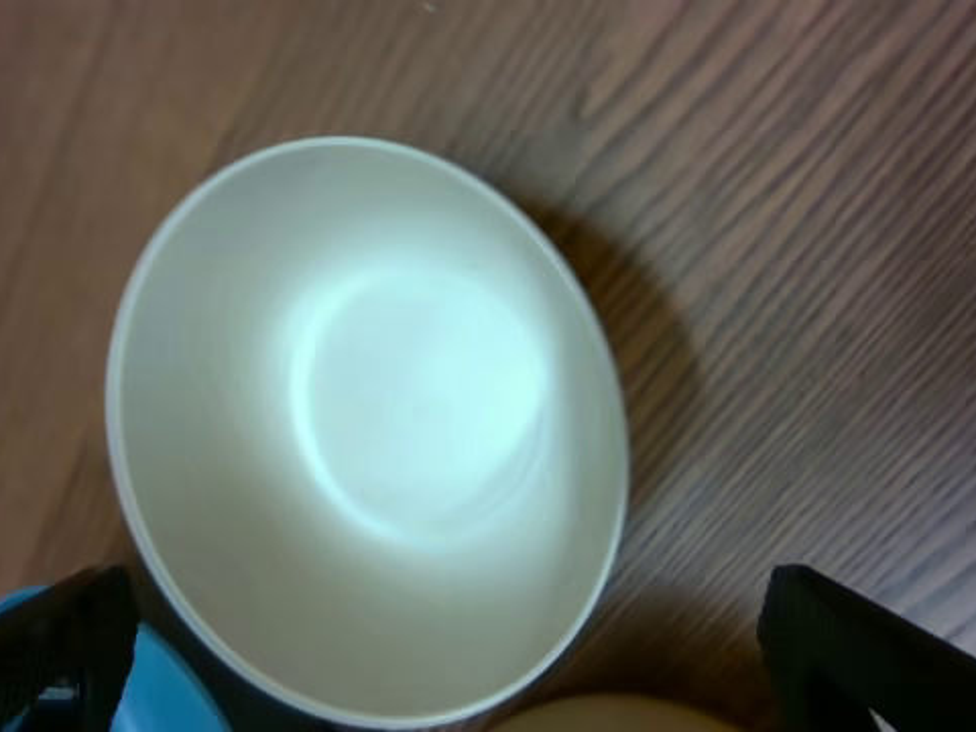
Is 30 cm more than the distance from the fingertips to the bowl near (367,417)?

Yep

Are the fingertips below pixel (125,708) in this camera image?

Nope

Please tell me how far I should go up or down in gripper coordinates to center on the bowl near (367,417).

5.3 cm down

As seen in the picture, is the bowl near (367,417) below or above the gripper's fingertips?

Above

